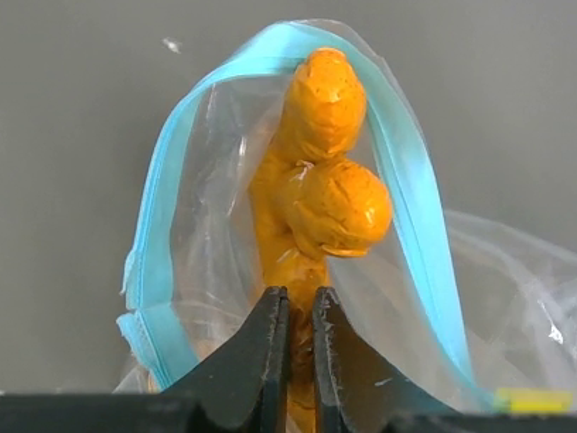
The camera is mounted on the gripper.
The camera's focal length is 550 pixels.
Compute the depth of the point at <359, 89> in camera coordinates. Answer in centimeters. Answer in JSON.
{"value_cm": 13.0}
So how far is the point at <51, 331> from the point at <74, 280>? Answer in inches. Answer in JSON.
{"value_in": 0.9}
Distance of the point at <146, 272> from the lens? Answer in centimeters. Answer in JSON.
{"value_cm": 13.3}
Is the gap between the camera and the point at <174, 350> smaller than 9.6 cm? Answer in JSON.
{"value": false}
